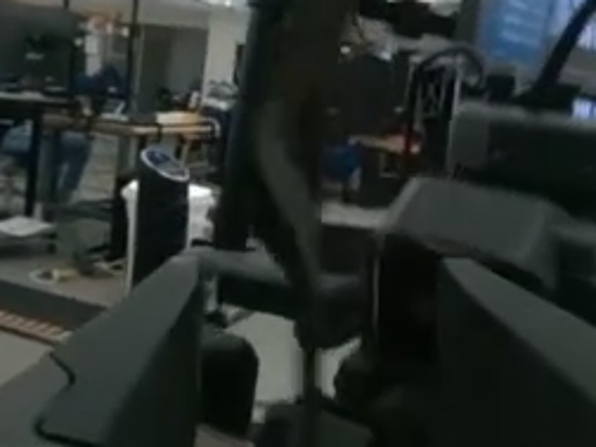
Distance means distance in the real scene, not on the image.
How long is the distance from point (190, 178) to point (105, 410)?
1.857 meters

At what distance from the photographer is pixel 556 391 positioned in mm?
75

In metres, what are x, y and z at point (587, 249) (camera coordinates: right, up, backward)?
(0.071, -0.006, -0.193)

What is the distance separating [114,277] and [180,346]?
13.941ft

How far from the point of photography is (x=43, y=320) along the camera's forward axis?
346.5 cm

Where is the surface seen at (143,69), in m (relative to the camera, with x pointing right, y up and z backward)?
(-1.115, 1.104, -5.373)

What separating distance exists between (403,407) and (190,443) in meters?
0.125

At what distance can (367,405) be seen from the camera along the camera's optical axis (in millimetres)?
214

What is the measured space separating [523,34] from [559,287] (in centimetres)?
63.0

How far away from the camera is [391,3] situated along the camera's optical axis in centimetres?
100.8

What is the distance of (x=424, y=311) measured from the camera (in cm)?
20.5

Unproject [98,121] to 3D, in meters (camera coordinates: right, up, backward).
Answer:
(-1.220, 0.620, -4.571)

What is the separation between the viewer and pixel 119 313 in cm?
8.4

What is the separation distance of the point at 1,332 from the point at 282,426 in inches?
131.16

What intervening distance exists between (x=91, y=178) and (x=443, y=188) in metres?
5.018

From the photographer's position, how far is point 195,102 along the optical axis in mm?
5452

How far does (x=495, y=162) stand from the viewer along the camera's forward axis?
0.250 metres

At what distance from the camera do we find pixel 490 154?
0.250 metres
